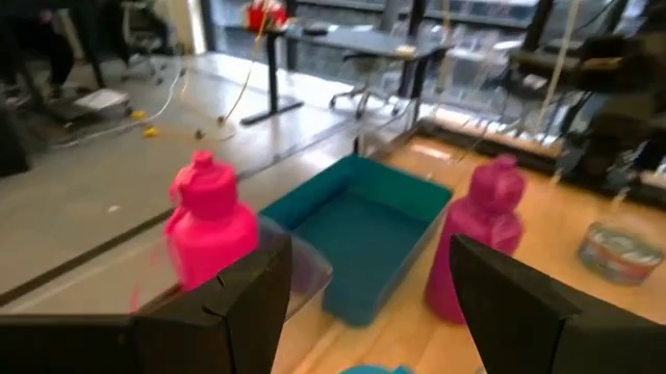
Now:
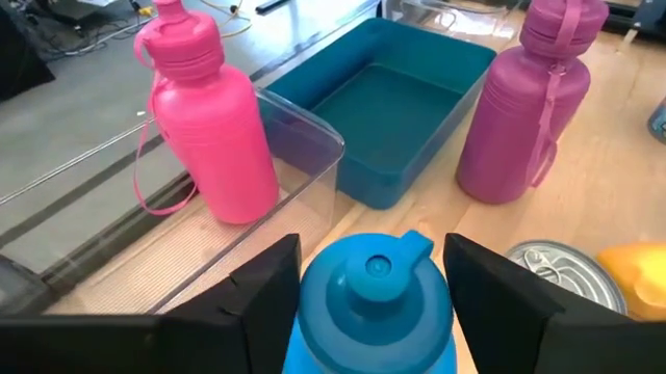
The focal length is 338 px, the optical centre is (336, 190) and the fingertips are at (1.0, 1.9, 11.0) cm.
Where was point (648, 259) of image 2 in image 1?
out of view
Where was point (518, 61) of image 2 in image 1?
[468, 210]
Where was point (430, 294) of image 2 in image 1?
out of view
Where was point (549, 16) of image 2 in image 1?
[486, 184]
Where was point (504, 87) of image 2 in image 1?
[459, 227]
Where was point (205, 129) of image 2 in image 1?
[212, 254]
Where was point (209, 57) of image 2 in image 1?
[227, 200]
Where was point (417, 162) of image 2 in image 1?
[391, 285]
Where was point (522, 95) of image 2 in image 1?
[474, 235]
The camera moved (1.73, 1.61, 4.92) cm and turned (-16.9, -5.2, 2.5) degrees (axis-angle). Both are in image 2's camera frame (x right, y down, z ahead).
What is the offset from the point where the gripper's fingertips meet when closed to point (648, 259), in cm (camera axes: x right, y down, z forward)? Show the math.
Same point in image 1: out of view, so can't triangulate
Estimated depth ~ 24.1 cm
Right of the camera ~ 22.6 cm
Down from the camera ~ 5.0 cm
Offset = (right, down, depth) - fingertips = (22.6, 5.0, 24.1) - (1.0, 1.9, 11.0) = (21.6, 3.1, 13.1) cm
If I closed now, would that point be between the fingertips? no
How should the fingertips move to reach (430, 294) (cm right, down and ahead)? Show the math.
Same point in image 1: out of view, so can't triangulate
Estimated depth ~ 9.4 cm
Right of the camera = (x - centre x) * depth / focal length = (430 - 336) * 9.4 / 338 = 2.6 cm
Down from the camera = (y - centre y) * depth / focal length = (294 - 190) * 9.4 / 338 = 2.9 cm
Offset = (right, down, depth) - fingertips = (2.6, 2.9, 9.4) - (1.0, 1.9, 11.0) = (1.6, 1.0, -1.6) cm
If I closed now, would that point be between the fingertips? yes
